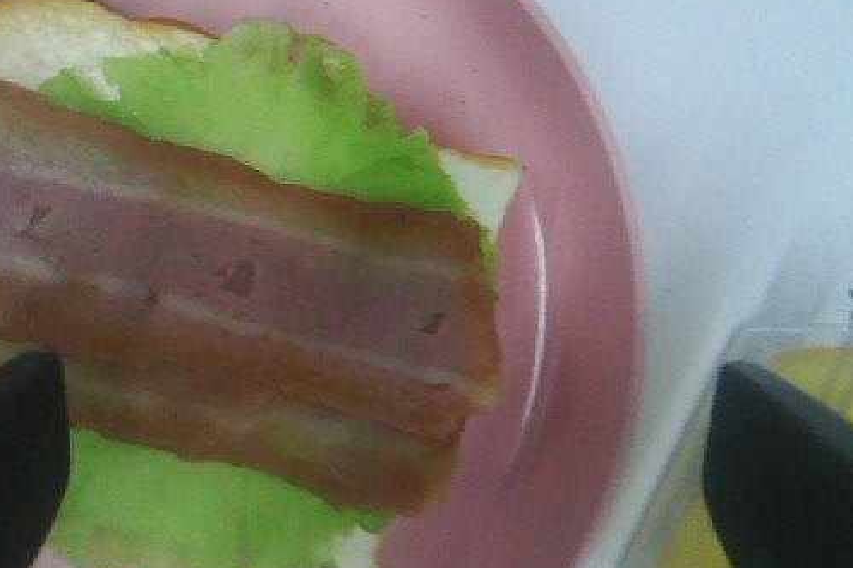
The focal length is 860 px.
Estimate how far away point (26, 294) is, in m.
0.159
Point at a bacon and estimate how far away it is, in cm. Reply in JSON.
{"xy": [256, 313], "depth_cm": 17.7}
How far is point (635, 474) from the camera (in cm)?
24.7
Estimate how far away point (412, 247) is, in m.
0.190
